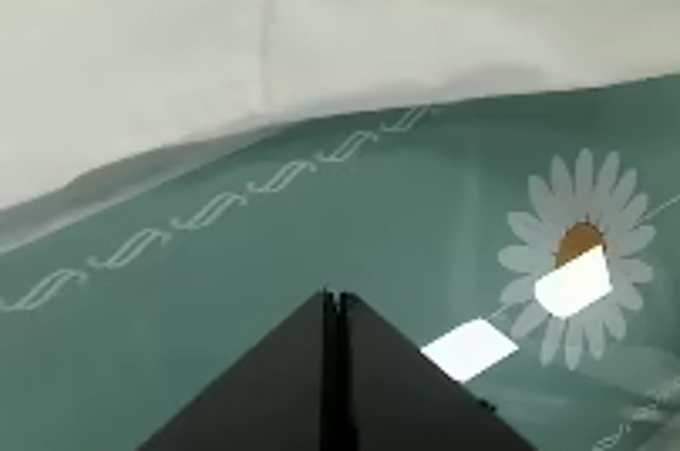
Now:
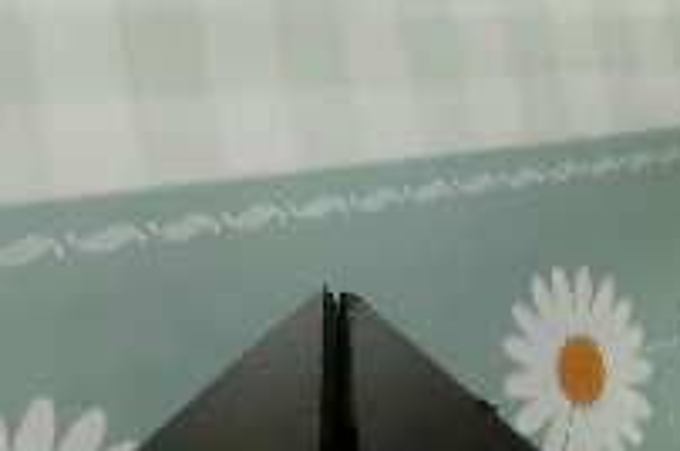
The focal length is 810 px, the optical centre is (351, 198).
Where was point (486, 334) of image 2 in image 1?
[480, 253]
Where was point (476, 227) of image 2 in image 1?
[463, 141]
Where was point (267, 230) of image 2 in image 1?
[228, 219]
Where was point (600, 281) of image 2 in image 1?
[603, 159]
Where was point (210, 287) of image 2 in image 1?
[176, 300]
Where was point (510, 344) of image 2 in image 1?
[507, 252]
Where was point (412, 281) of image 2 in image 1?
[396, 222]
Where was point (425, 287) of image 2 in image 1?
[411, 225]
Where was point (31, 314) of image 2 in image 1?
out of view
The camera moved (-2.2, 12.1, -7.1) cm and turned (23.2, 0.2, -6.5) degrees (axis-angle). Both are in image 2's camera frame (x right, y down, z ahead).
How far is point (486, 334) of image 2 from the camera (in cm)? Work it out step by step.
In image 1: (480, 253)
Lens distortion: small
Corrected for the turn = (480, 253) rotated by (-23.2, -0.2, 6.5) degrees = (465, 628)
Shift in y = 628 - 334 = 294 px
Pixels from centre = 628 - 198 = 430 px
Depth = (focal length * move down - pixels from centre * move ahead) / shift = (810 * 12.1 - 430 * (-7.1)) / 294 = (9801 - (-3053)) / 294 = 12854 / 294 = 43.7 cm
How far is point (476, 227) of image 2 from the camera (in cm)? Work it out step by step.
In image 1: (463, 141)
Lens distortion: small
Corrected for the turn = (463, 141) rotated by (-23.2, -0.2, 6.5) degrees = (453, 493)
Shift in y = 493 - 227 = 266 px
Pixels from centre = 493 - 198 = 295 px
Depth = (focal length * move down - pixels from centre * move ahead) / shift = (810 * 12.1 - 295 * (-7.1)) / 266 = (9801 - (-2094.5)) / 266 = 11895.5 / 266 = 44.7 cm
